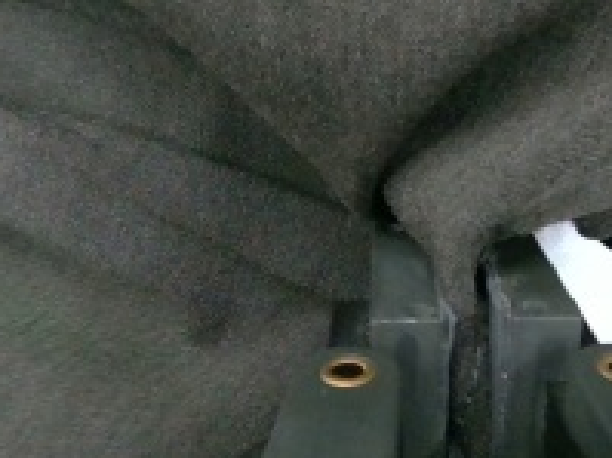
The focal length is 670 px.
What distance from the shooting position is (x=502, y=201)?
0.09 metres

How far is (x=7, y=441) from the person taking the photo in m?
0.12

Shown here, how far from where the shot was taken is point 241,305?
0.430ft

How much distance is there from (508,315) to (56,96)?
9.9 cm

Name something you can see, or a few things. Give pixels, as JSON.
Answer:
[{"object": "skirt", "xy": [278, 35]}]

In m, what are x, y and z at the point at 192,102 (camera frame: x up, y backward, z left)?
(0.023, -0.127, 0.021)

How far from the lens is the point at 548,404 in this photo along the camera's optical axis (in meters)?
0.07

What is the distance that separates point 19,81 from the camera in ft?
0.45

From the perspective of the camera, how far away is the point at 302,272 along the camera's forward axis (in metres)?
0.12

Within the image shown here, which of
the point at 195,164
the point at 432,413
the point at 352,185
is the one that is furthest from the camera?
the point at 195,164

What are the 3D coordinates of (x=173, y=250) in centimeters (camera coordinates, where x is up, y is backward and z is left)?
(-0.4, -13.0, 2.4)

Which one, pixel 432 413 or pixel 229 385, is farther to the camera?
pixel 229 385

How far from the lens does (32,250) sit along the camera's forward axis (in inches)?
5.36

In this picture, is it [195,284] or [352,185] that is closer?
[352,185]

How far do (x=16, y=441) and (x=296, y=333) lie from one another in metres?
0.05

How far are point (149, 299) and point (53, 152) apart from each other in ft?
0.11

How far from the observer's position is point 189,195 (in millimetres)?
128
